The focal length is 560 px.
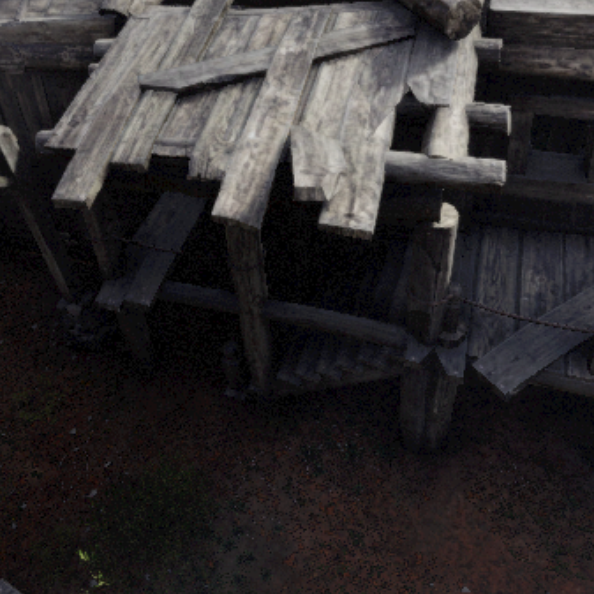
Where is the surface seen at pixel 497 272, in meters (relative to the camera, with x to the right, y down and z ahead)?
(2.61, -0.40, 8.05)

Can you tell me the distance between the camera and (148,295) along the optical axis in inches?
319

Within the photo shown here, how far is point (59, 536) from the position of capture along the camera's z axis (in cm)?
860

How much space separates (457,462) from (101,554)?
5367mm

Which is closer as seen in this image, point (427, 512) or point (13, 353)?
point (427, 512)

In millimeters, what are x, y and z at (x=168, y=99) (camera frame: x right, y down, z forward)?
(-1539, -2368, 6329)

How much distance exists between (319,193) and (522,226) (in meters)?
4.66

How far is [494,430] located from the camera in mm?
9389

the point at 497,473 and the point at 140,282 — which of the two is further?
the point at 497,473

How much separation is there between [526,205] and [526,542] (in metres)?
4.45

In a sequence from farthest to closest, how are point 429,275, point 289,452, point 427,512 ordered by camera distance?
point 289,452 > point 427,512 > point 429,275

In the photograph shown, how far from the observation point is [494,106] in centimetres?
578

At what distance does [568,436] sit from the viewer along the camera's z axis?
30.8ft

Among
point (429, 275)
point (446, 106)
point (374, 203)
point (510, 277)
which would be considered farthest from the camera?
point (510, 277)

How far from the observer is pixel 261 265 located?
7.46 m

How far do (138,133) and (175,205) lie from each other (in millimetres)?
3198

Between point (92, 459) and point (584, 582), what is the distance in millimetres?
6982

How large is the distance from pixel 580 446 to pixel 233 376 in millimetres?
5125

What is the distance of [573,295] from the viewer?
7.74m

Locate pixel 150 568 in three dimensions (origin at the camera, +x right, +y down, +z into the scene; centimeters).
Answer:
(-204, 360, 797)

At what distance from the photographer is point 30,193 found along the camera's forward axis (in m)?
8.15

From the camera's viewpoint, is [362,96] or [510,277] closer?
[362,96]

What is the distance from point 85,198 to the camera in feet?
19.0
